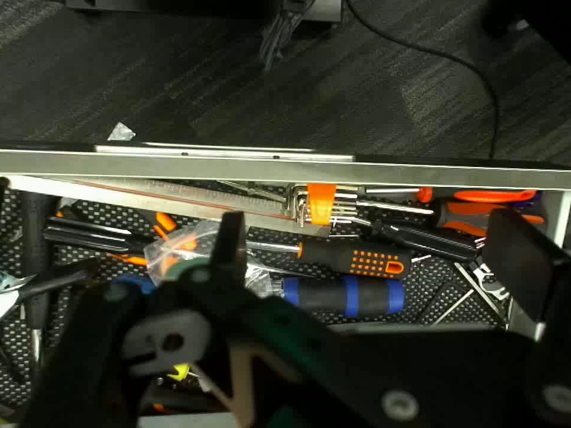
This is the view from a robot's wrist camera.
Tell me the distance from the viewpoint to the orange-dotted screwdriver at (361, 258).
39.7cm or so.
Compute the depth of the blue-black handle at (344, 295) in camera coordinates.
Its depth is about 40.4cm.
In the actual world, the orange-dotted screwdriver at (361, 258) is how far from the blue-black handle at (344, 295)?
3.9cm
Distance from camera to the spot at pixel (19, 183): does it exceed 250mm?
Yes
